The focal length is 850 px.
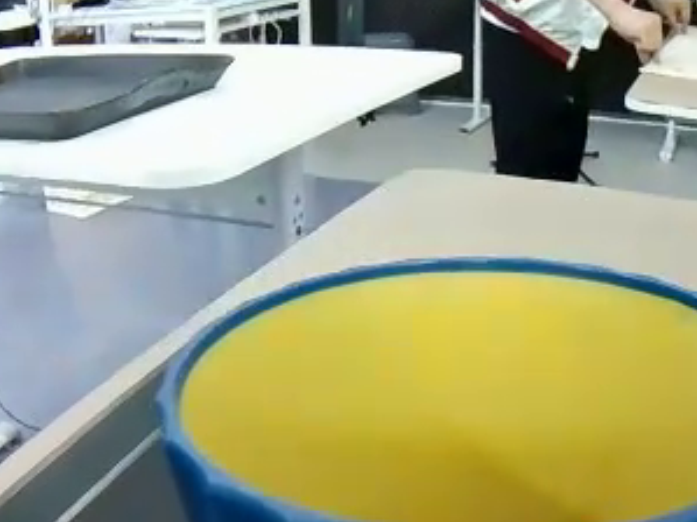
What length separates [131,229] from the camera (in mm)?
3105

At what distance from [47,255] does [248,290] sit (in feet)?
8.821

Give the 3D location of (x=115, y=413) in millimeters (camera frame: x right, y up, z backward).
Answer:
(-87, -55, -301)

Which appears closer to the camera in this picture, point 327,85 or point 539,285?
point 539,285

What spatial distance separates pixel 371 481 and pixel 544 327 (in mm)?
36

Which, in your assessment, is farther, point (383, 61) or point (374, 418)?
point (383, 61)

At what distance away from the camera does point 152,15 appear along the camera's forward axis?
11.805 feet

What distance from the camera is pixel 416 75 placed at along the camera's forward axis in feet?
3.218

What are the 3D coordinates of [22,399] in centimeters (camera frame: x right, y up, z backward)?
(-83.4, -33.2, -201.5)

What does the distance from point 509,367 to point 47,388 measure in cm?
211.6

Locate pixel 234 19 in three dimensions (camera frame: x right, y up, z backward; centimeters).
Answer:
(-53.4, 108.4, -369.9)

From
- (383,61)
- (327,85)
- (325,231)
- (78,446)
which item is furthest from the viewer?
(383,61)

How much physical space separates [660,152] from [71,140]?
3.780m

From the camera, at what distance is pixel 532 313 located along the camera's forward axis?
5.02 inches

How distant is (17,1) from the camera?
13.886ft

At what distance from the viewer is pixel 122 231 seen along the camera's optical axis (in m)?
3.074

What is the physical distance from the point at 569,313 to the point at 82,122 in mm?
727

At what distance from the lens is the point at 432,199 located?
540mm

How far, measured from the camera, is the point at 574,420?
4.95 inches

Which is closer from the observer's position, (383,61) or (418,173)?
(418,173)

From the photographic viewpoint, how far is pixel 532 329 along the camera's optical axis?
128mm

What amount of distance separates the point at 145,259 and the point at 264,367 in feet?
9.165

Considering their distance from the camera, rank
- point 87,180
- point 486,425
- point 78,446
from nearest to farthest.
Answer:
point 486,425, point 78,446, point 87,180
